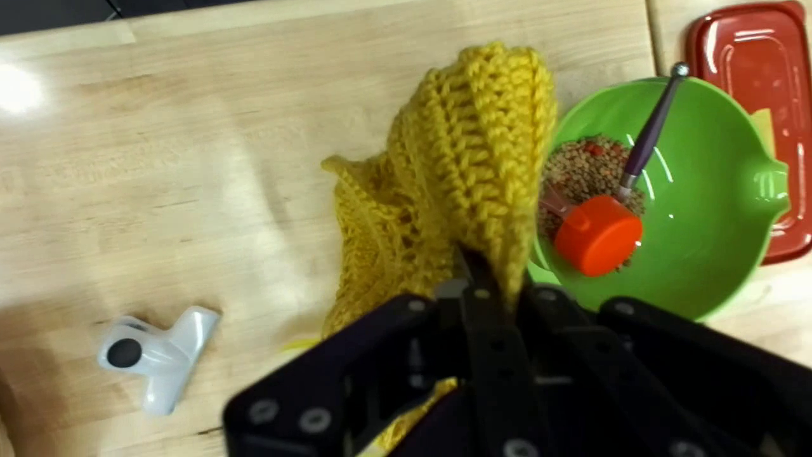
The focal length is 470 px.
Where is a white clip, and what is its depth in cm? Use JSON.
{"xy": [158, 358], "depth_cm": 34.8}
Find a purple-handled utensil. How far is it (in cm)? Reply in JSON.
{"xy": [651, 130], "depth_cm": 34.4}
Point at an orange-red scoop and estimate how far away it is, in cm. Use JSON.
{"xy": [599, 234], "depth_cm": 34.8}
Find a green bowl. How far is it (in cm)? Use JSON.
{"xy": [703, 184], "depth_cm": 39.0}
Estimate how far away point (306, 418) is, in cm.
8.5
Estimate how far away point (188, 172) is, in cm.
37.4
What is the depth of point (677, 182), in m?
0.41
